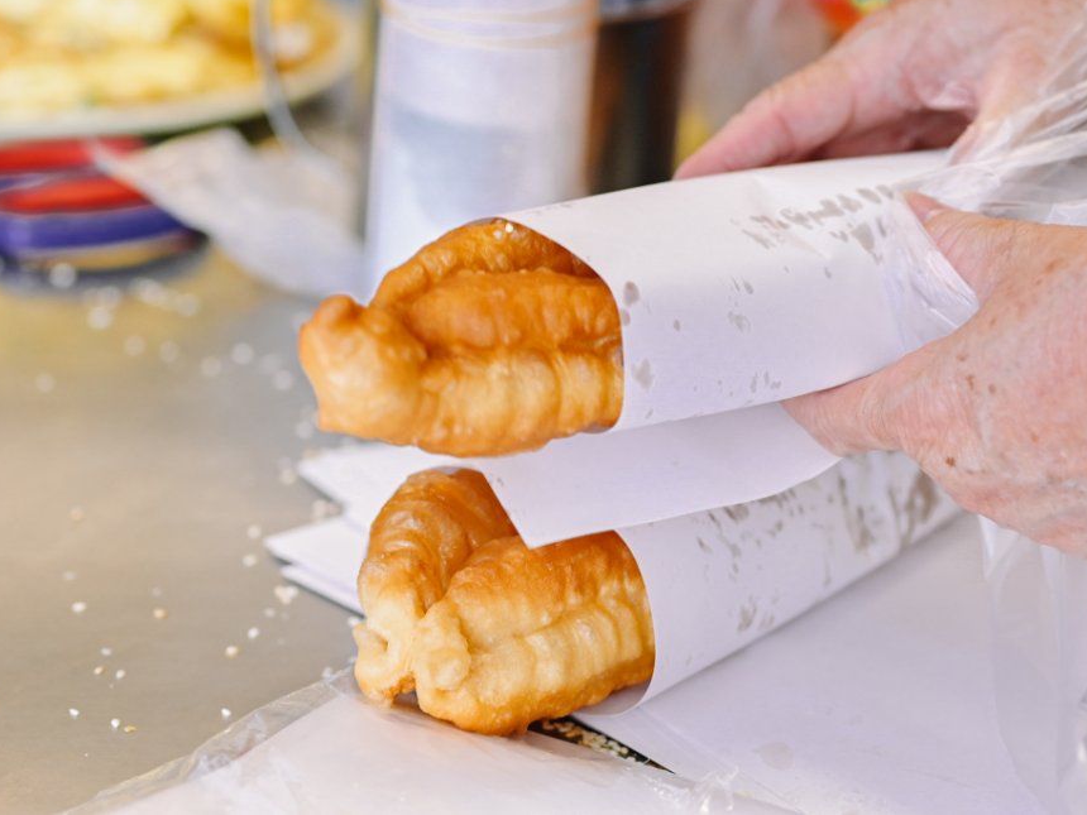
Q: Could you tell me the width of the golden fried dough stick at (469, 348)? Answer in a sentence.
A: In reality, the golden fried dough stick at (469, 348) is 56 mm wide.
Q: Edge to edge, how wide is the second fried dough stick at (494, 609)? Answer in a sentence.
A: To fit around the second fried dough stick at (494, 609), the fingers should spread 52 mm.
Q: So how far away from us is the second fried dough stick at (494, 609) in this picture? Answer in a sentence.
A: Along the camera's viewing axis, the second fried dough stick at (494, 609) is 683 mm out.
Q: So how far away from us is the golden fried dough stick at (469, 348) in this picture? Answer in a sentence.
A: The camera sees the golden fried dough stick at (469, 348) at a depth of 659 mm.
